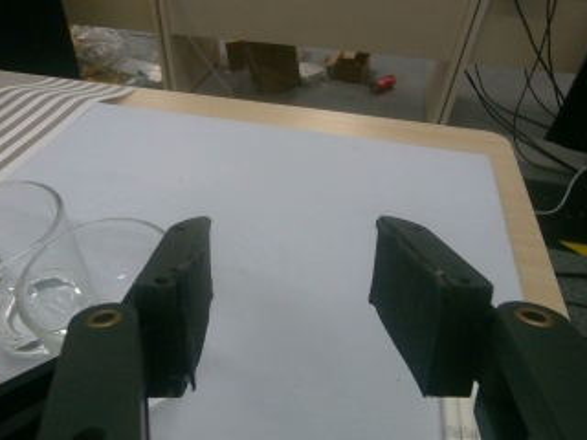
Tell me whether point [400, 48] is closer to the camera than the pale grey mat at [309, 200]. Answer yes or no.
no
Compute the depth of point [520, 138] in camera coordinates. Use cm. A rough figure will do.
It's about 176 centimetres away.
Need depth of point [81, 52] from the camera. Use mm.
That's 2151 millimetres.
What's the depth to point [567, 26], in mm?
It's roughly 1364 millimetres from the lens.
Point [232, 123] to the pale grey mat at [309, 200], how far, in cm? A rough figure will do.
It's about 16 centimetres.
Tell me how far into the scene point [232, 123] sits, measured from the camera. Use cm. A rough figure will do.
Maybe 45 centimetres.
